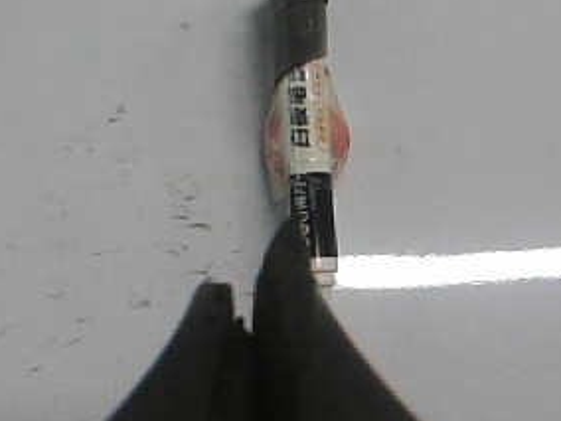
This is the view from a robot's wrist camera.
further back: the surface at <95, 107> or the surface at <295, 358>: the surface at <95, 107>
the surface at <508, 305> range from camera: 33.8 cm
distance camera to the surface at <415, 174>: 34.3 cm
the surface at <95, 117> range from camera: 34.3 cm
d(the surface at <518, 172>, the surface at <508, 305>): 4.6 cm
range to the surface at <295, 182>: 31.6 cm
the surface at <95, 117> to the surface at <295, 182> dist: 7.9 cm
